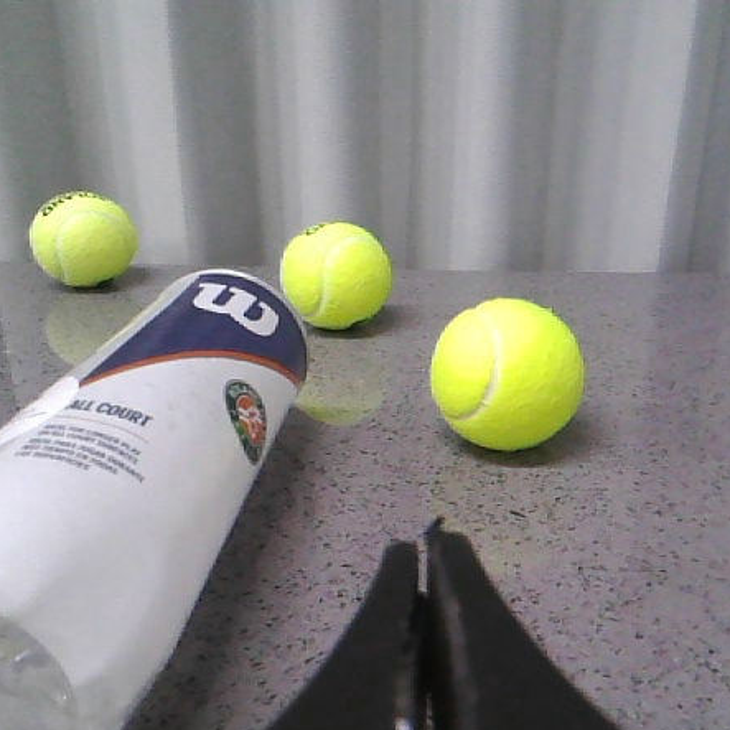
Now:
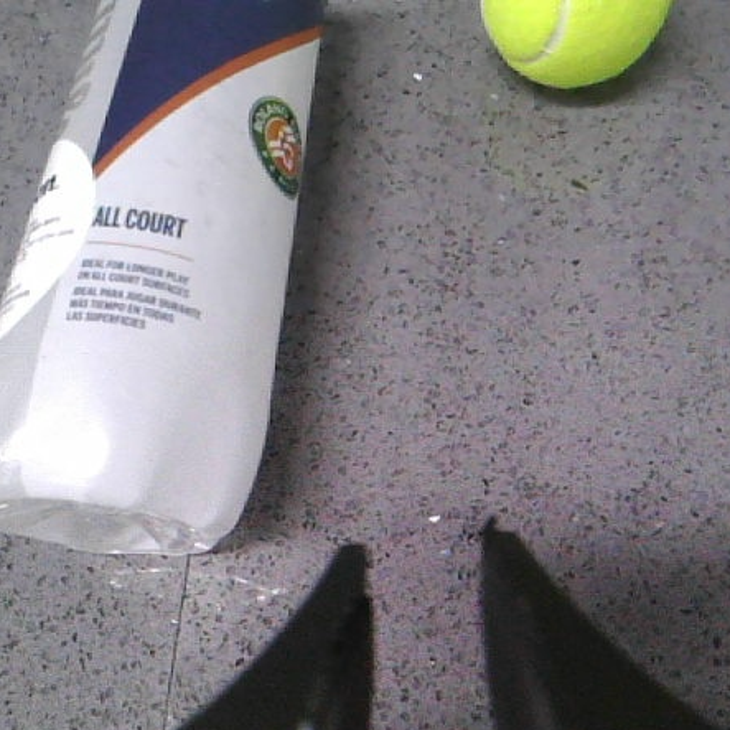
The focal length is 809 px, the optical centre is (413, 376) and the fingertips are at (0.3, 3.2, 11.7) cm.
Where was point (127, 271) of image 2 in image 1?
[86, 434]
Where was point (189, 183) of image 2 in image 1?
[162, 400]
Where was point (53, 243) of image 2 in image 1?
[24, 421]
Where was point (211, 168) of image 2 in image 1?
[185, 398]
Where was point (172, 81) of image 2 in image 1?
[166, 348]
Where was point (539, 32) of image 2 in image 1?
[476, 386]
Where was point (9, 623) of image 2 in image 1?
out of view
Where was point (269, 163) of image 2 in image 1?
[235, 420]
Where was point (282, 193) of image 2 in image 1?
[242, 448]
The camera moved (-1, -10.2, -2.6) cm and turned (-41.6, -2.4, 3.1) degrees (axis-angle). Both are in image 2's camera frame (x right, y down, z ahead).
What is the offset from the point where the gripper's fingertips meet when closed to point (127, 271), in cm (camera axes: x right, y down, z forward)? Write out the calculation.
In image 1: (86, 434)
Lens distortion: small
Without the rotation = (86, 434) rotated by (41.6, 2.4, -3.1) degrees = (38, -215)
Parallax in y = -215 - 271 = -486 px
Pixels from centre = -215 - 376 = -591 px
Depth = (focal length * move down - pixels from centre * move ahead) / parallax = (809 * (-10.2) - (-591) * (-2.6)) / (-486) = (-8251.8 - 1536.6) / (-486) = -9788.4 / (-486) = 20.1 cm
Right of the camera = (x - centre x) * depth / focal length = (127 - 413) * 20.1 / 809 = -7.1 cm
Down from the camera = (y - centre y) * depth / focal length = (271 - 376) * 20.1 / 809 = -2.6 cm
Offset = (right, down, depth) - fingertips = (-7.1, -2.6, 20.1) - (0.3, 3.2, 11.7) = (-7.4, -5.8, 8.4) cm
Is that point where the fingertips would close? no
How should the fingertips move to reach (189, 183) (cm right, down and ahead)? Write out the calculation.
In image 1: (162, 400)
Lens distortion: small
Without the rotation = (162, 400) rotated by (41.6, 2.4, -3.1) degrees = (116, -275)
Parallax in y = -275 - 183 = -458 px
Pixels from centre = -275 - 376 = -651 px
Depth = (focal length * move down - pixels from centre * move ahead) / parallax = (809 * (-10.2) - (-651) * (-2.6)) / (-458) = (-8251.8 - 1692.6) / (-458) = -9944.4 / (-458) = 21.7 cm
Right of the camera = (x - centre x) * depth / focal length = (189 - 413) * 21.7 / 809 = -6.0 cm
Down from the camera = (y - centre y) * depth / focal length = (183 - 376) * 21.7 / 809 = -5.2 cm
Offset = (right, down, depth) - fingertips = (-6.0, -5.2, 21.7) - (0.3, 3.2, 11.7) = (-6.3, -8.4, 10.0) cm
Is that point where the fingertips would close? no
